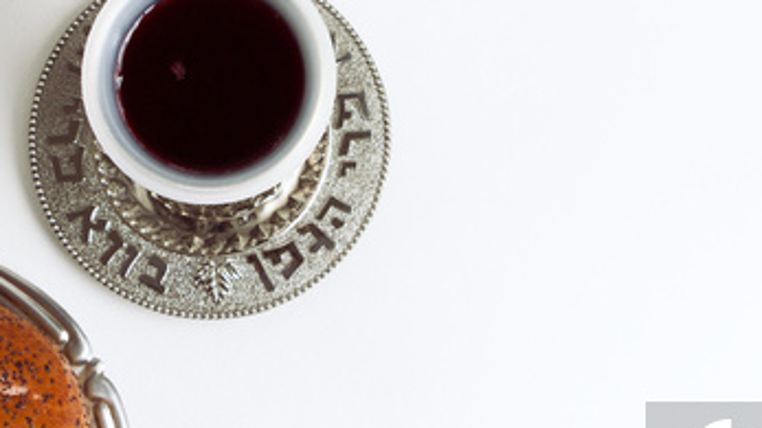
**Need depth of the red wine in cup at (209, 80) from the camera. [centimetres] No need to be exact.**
61 cm

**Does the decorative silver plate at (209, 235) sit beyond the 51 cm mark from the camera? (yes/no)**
Yes

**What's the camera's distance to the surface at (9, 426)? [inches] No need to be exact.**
23 in

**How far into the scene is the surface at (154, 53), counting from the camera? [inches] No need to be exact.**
24 in

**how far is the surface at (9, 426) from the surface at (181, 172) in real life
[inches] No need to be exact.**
3 in

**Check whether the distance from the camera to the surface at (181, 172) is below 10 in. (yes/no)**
No

